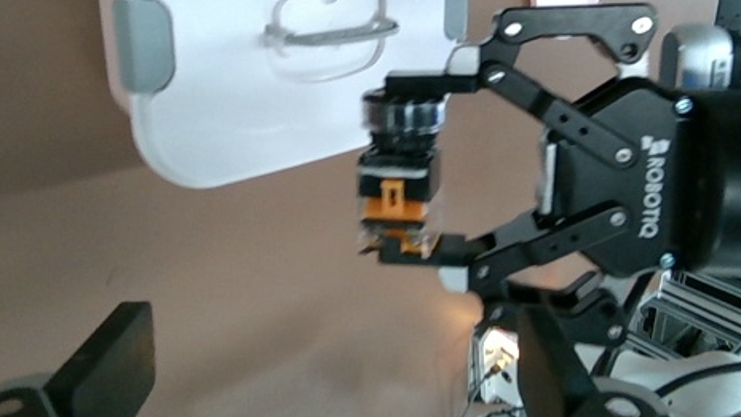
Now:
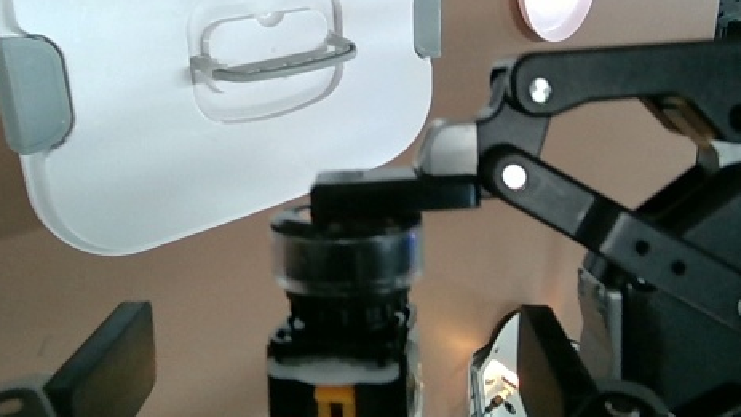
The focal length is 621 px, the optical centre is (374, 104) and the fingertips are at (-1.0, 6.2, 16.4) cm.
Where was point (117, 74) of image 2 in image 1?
[210, 34]
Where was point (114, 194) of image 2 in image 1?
[200, 134]
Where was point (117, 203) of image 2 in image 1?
[202, 142]
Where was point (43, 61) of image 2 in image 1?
[157, 19]
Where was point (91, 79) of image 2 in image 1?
[190, 36]
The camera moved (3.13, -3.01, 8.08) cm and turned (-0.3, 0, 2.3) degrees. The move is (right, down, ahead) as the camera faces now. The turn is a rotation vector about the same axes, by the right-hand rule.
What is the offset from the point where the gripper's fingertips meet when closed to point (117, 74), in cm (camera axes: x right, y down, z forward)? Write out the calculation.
Same point in image 1: (210, 34)
Lens distortion: small
With the camera's turn undone = (210, 34) rotated by (0.3, 0, -2.3) degrees = (207, 37)
Parallax in x = 207 - 117 = 90 px
Pixels from centre = 207 - 374 = -167 px
Depth = (focal length × move right - pixels from centre × move ahead) / parallax = (621 × 3.13 - (-167) × 8.08) / 90 = (1943.73 - (-1349.36)) / 90 = 3293.09 / 90 = 36.6 cm
Right of the camera = (x - centre x) × depth / focal length = (117 - 374) × 36.6 / 621 = -15.1 cm
Down from the camera = (y - centre y) × depth / focal length = (74 - 104) × 36.6 / 621 = -1.8 cm
From the fingertips = (right, down, depth) - fingertips = (-15.1, -1.8, 36.6) - (-1.0, 6.2, 16.4) = (-14.1, -8.0, 20.2) cm
Would closing now pinch that exact spot? no
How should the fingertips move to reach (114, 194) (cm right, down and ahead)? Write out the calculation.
Same point in image 1: (200, 134)
Lens distortion: small
With the camera's turn undone = (200, 134) rotated by (0.3, 0, -2.3) degrees = (201, 138)
Parallax in x = 201 - 114 = 87 px
Pixels from centre = 201 - 374 = -173 px
Depth = (focal length × move right - pixels from centre × move ahead) / parallax = (621 × 3.13 - (-173) × 8.08) / 87 = (1943.73 - (-1397.84)) / 87 = 3341.57 / 87 = 38.4 cm
Right of the camera = (x - centre x) × depth / focal length = (114 - 374) × 38.4 / 621 = -16.1 cm
Down from the camera = (y - centre y) × depth / focal length = (194 - 104) × 38.4 / 621 = 5.6 cm
From the fingertips = (right, down, depth) - fingertips = (-16.1, 5.6, 38.4) - (-1.0, 6.2, 16.4) = (-15.1, -0.6, 22.0) cm
Would closing now pinch that exact spot? no
